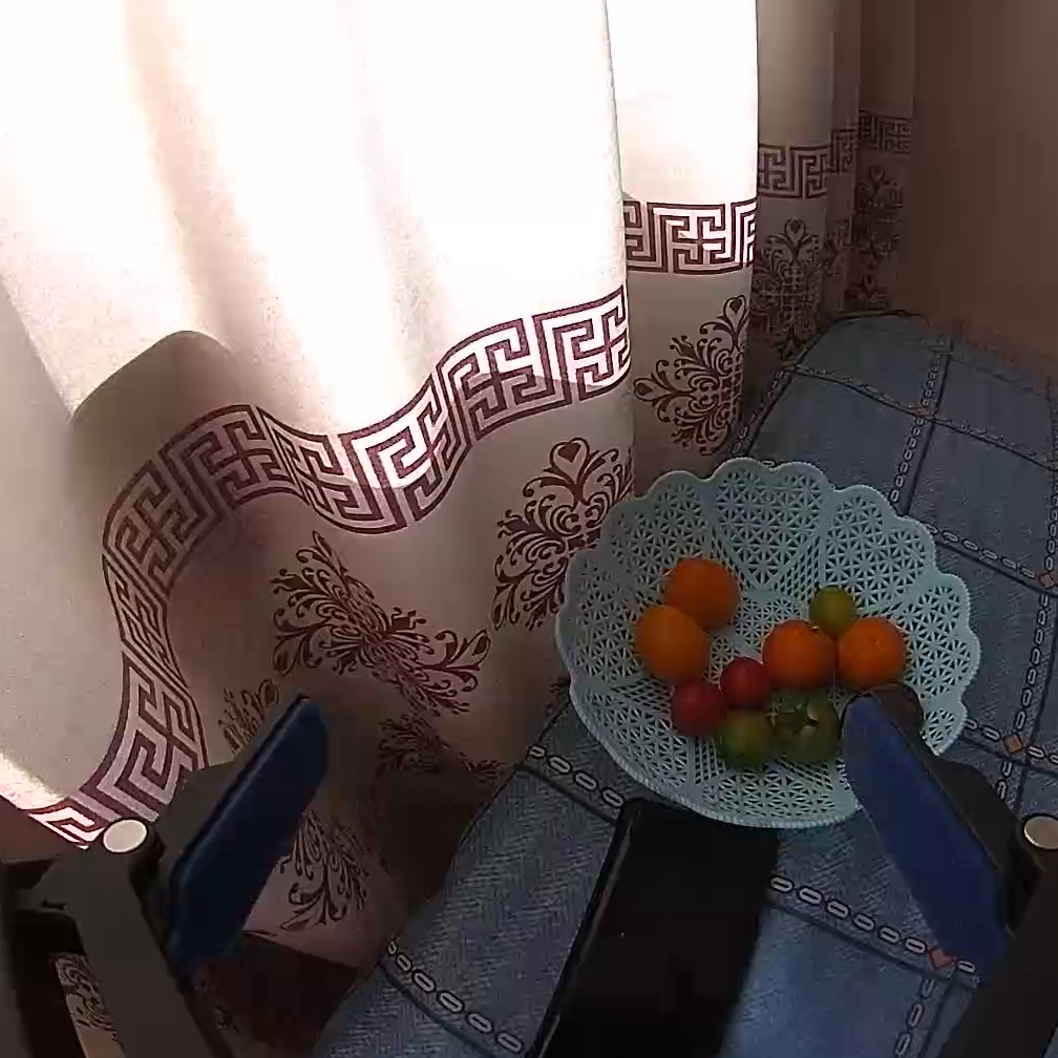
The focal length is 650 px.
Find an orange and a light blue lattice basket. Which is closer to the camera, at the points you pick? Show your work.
Orange: at (671, 643), depth ≈ 32.3 cm
Light blue lattice basket: at (794, 534), depth ≈ 37.7 cm
Comparison: 32.3 < 37.7
Answer: orange
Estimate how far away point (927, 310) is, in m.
1.08
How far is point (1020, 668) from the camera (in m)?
0.32
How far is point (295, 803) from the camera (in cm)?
9.1
